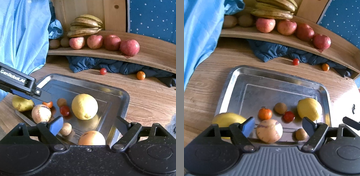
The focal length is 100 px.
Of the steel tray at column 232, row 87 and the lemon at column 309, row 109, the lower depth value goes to the lemon.
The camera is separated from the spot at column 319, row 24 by 32.6 cm.
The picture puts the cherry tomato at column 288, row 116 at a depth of 22.1 cm.
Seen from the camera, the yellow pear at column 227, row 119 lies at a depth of 15.7 cm.
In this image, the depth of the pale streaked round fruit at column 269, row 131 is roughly 17.1 cm.
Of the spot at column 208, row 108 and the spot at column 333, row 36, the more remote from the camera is the spot at column 333, row 36.
